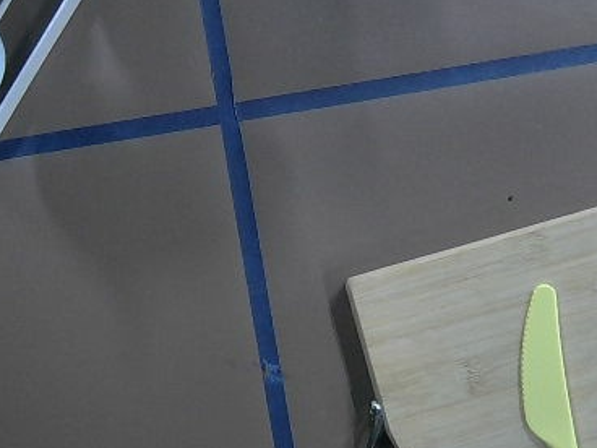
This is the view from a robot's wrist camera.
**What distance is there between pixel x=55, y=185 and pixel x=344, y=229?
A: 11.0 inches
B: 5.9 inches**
B

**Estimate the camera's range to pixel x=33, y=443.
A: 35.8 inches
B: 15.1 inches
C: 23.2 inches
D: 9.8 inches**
B

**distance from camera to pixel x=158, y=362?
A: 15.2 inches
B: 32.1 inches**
A

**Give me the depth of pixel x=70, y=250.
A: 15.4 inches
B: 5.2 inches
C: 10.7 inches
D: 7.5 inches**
A

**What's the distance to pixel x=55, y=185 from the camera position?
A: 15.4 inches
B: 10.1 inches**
A

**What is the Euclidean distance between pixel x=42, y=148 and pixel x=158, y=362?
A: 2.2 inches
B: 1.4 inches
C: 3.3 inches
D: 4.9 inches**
D

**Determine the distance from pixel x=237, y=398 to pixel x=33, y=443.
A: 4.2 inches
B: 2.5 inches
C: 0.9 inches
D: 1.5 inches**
A

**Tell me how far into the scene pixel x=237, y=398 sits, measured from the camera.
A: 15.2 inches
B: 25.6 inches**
A

